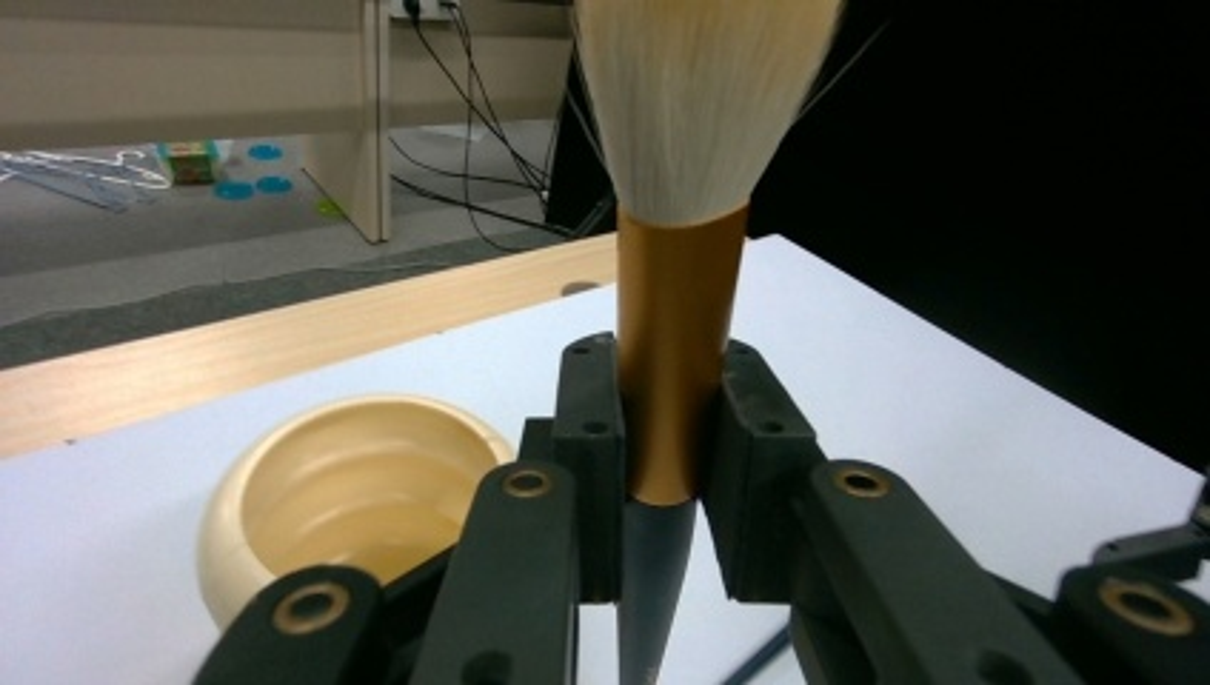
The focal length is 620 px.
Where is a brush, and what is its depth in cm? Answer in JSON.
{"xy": [700, 67], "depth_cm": 6.3}
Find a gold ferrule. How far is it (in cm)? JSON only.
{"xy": [677, 261], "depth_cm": 7.7}
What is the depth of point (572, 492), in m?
0.070
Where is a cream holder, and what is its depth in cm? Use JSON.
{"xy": [346, 492], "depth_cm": 23.9}
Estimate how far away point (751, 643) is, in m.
0.284
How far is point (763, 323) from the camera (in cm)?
51.1
